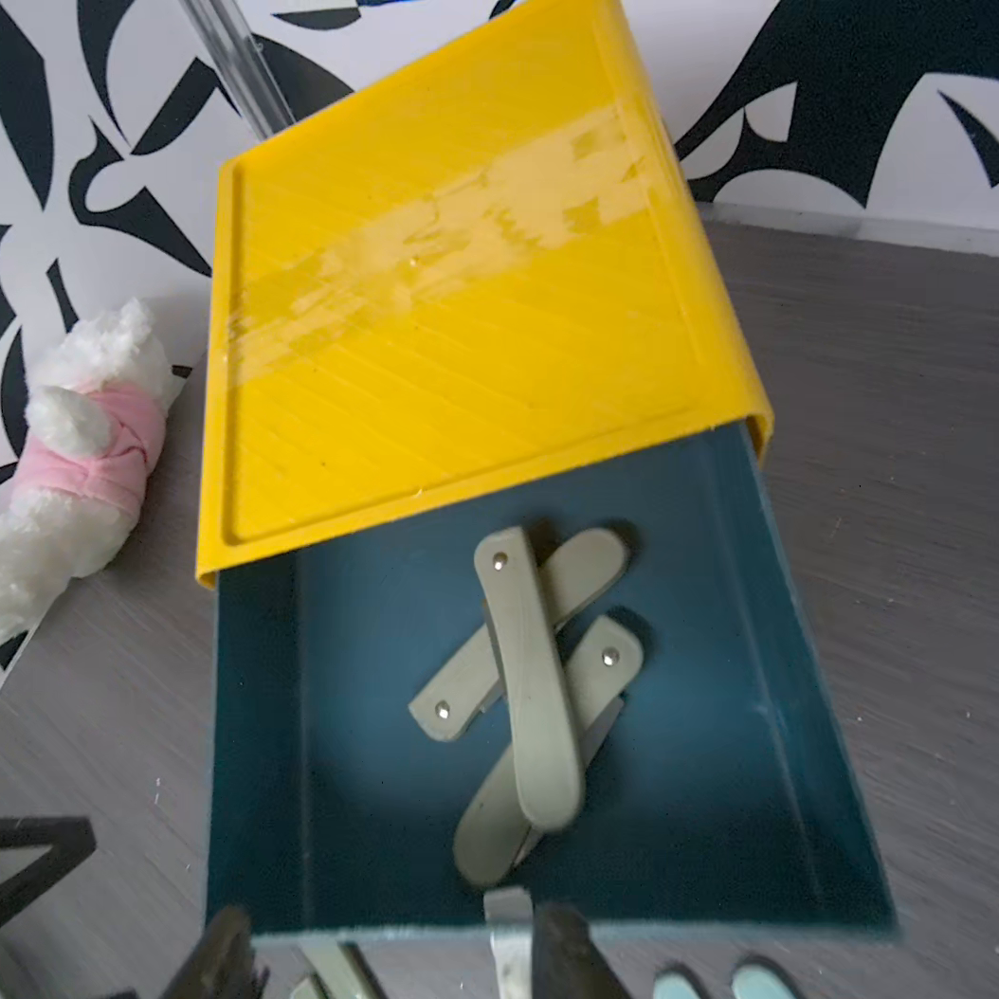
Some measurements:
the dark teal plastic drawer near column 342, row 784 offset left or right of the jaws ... left: 2.8 cm
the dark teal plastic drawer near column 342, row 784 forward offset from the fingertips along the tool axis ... 11.9 cm
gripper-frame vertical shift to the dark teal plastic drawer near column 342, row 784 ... down: 8.6 cm
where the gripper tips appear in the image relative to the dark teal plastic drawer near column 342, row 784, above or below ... below
